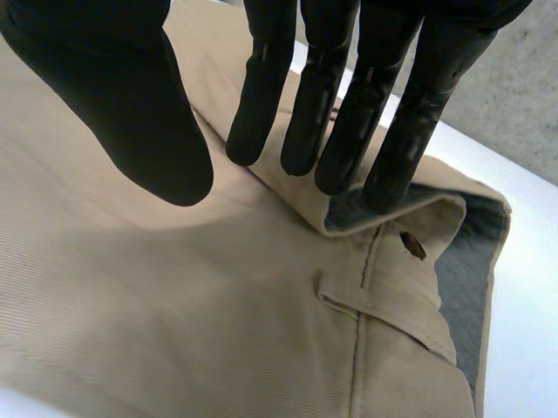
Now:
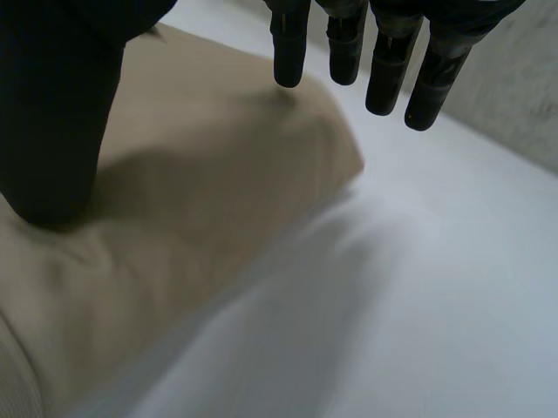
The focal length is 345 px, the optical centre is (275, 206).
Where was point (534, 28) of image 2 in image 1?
[551, 37]
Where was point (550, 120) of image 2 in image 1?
out of view
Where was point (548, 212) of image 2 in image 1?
out of view
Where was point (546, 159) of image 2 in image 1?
out of view
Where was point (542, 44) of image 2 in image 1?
out of view
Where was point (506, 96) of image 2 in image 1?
[519, 108]
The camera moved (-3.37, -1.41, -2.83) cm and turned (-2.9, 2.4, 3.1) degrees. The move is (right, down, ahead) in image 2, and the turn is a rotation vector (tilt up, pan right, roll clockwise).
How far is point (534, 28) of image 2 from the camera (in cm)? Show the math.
In image 1: (551, 37)
Lens distortion: small
With the camera's turn undone = (551, 37) rotated by (2.9, -2.4, -3.1) degrees = (525, 6)
Disparity in y = 6 - 28 = -22 px
Pixels from centre = 6 - 206 = -200 px
Depth = (focal length * move down - pixels from centre * move ahead) / disparity = (345 * (-1.41) - (-200) * (-2.83)) / (-22) = (-486.45 - 566) / (-22) = -1052.45 / (-22) = 47.8 cm
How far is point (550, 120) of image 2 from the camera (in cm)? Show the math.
In image 1: out of view, so can't triangulate
Depth ≈ 49.9 cm
